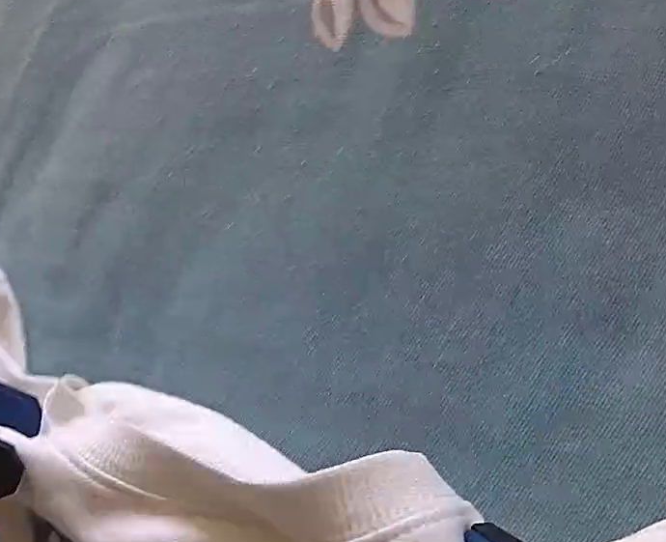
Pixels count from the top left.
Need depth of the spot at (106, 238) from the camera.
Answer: 28.6 centimetres.
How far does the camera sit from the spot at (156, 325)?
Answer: 25.4 centimetres.
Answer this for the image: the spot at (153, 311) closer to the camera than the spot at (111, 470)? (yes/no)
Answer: No.
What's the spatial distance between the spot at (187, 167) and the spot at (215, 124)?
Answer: 2.1 centimetres.
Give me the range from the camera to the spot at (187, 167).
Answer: 28.0 centimetres.
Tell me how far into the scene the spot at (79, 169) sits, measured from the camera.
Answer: 31.3 centimetres.
